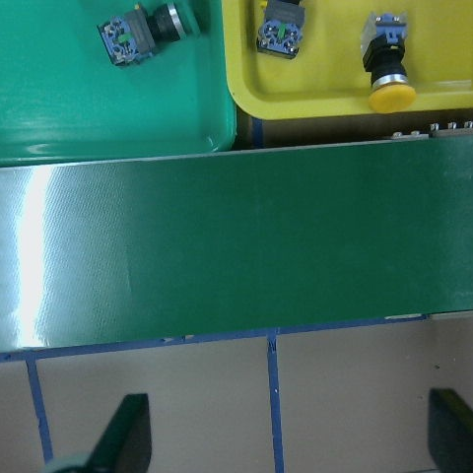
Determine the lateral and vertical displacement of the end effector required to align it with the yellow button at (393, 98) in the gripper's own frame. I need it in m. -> right: 0.103 m, then up: 0.146 m
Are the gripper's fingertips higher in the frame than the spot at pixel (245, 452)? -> yes
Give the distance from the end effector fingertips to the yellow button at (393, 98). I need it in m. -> 0.293 m
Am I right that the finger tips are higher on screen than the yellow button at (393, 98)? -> no
